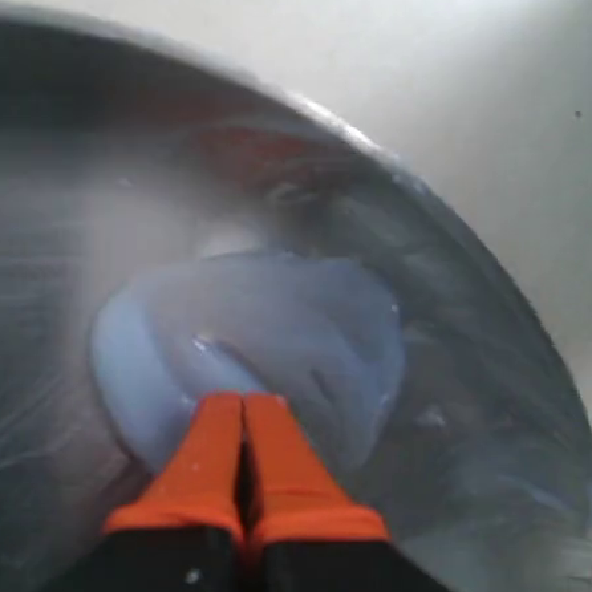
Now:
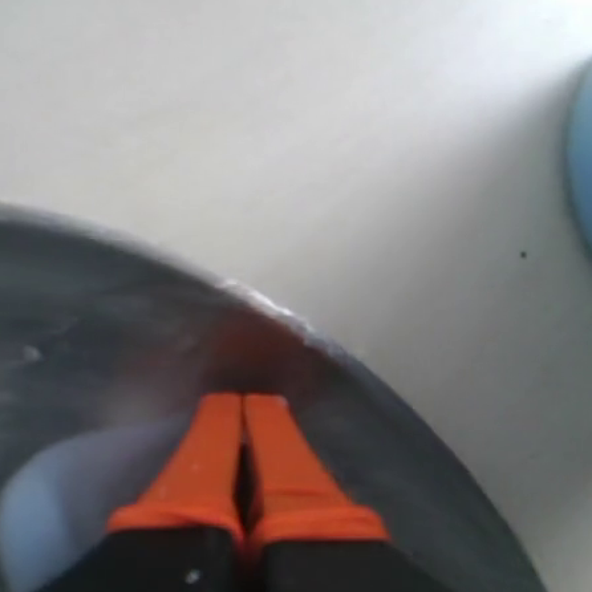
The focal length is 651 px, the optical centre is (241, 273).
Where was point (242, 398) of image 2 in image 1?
on the gripper
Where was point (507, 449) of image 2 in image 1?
[553, 290]
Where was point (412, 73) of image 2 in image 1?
out of view
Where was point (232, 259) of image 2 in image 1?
[309, 96]
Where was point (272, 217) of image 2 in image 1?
[348, 53]
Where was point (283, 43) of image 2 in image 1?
out of view
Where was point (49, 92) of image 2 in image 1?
out of view
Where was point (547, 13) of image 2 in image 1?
out of view
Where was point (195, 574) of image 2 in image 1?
on the gripper
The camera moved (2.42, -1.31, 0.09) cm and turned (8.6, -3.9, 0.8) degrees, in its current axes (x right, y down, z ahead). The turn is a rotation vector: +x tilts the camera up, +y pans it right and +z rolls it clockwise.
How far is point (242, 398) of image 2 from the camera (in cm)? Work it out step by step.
Same point in image 1: it moves with the camera, so can't triangulate
Estimated depth: about 11.4 cm
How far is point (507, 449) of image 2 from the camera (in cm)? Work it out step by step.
Same point in image 1: (553, 290)
Lens distortion: small
Corrected for the turn = (553, 290) rotated by (-8.6, 3.9, -0.8) degrees = (616, 386)
Disparity in x = 616 - 507 = 109 px
Pixels from centre = 616 - 241 = 375 px
Depth = (focal length * move right - pixels from centre * move ahead) / disparity = (651 * 2.42 - 375 * 0.09) / 109 = (1575.42 - 33.75) / 109 = 1541.67 / 109 = 14.1 cm
